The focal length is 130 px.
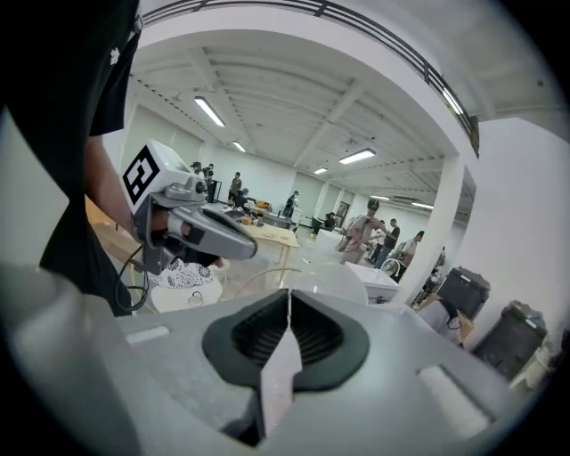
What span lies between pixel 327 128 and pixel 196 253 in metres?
2.562

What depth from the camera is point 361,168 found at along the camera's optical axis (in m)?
3.574

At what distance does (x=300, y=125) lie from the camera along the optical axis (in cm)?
236.5

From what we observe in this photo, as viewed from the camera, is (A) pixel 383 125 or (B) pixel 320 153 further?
(B) pixel 320 153

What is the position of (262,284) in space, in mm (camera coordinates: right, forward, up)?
(-413, 1960, -936)

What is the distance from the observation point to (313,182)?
17.150 feet

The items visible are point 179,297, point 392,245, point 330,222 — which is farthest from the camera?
point 330,222

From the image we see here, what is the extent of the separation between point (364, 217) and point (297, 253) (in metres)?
2.056

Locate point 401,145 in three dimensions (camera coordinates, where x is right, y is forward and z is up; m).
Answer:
(1.955, 1.733, 1.372)

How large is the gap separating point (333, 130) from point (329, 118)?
639mm

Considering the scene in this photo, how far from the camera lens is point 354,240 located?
6.850ft

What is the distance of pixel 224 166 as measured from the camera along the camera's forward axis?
499.8 centimetres

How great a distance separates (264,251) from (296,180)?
11.080ft

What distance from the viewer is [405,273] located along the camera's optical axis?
1.377m

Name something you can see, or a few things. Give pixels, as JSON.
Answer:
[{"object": "clear cup", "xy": [328, 283]}]

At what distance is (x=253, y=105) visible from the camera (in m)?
1.996

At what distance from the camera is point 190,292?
24.09 inches

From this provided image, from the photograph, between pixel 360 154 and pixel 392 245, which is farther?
pixel 392 245
